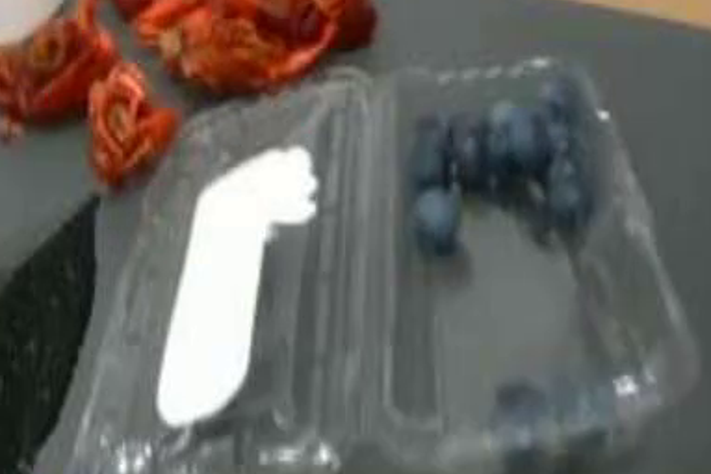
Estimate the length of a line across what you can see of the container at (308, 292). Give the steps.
Actual size: about 23.3 cm
Edges: (108, 318), (657, 249)
Size in pixels = sqrt((657 - 108)^2 + (318 - 249)^2) = 553 px
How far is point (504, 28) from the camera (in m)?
0.555
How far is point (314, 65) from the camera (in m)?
0.526
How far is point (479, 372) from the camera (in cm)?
33.8
